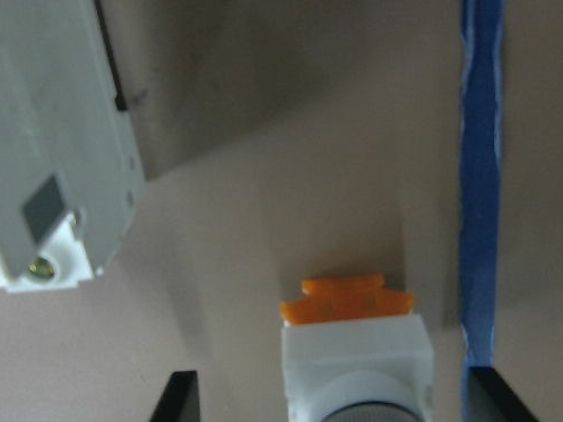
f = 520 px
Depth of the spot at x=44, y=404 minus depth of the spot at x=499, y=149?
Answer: 4.6 centimeters
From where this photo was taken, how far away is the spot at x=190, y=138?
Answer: 13.4 centimeters
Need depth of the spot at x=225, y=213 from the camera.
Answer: 14.4 centimeters
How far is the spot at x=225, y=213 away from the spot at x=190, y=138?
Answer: 2.3 centimeters
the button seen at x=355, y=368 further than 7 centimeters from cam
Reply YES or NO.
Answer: YES
